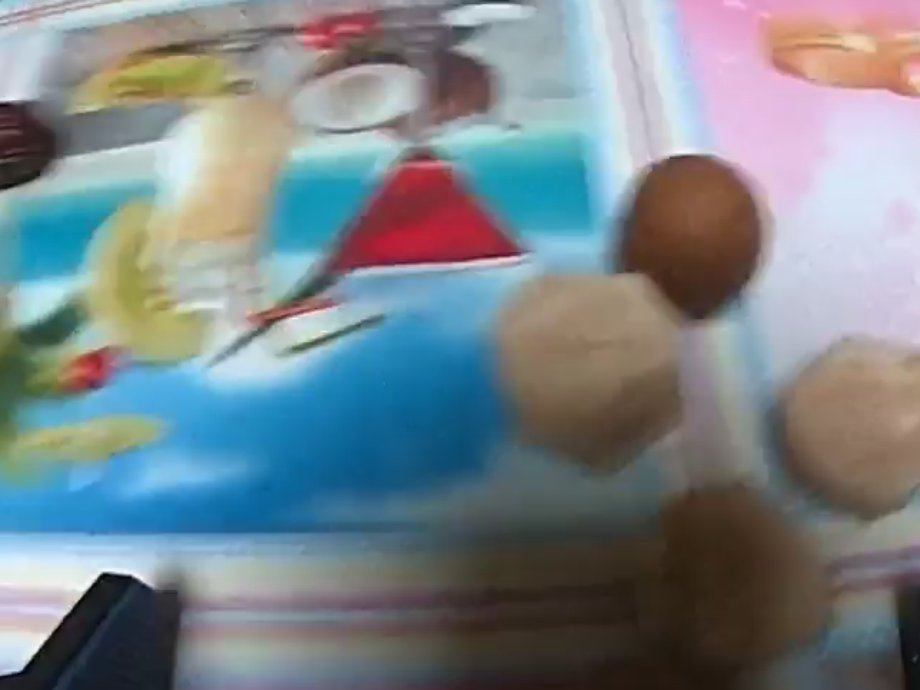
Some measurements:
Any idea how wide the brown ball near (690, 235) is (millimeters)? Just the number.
21
